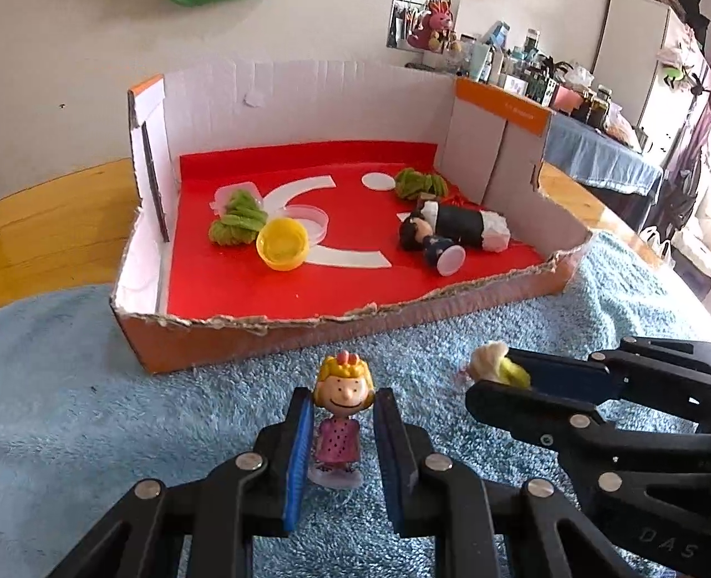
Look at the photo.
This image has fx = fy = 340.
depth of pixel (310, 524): 105mm.
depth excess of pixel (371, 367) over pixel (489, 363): 34mm.
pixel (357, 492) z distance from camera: 117mm.
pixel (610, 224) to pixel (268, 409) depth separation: 237mm.
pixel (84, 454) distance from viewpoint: 102mm.
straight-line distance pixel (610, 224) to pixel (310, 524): 497mm.
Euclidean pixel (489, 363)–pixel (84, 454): 182mm.
